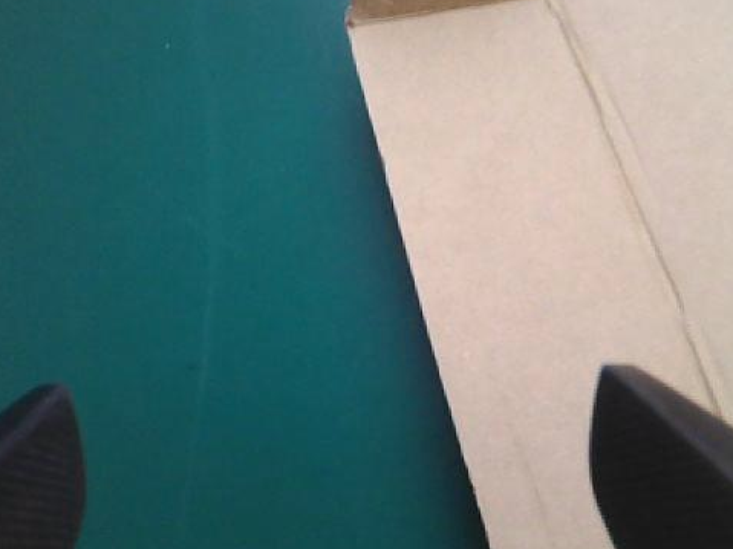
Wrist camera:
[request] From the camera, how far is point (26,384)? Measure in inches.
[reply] I'd estimate 15.0 in.
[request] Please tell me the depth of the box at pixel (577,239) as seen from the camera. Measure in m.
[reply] The camera is 0.329 m from the box at pixel (577,239).
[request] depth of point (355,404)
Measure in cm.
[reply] About 33.6 cm.
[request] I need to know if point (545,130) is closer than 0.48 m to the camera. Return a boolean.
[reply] true
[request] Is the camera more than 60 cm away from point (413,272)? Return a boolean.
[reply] false
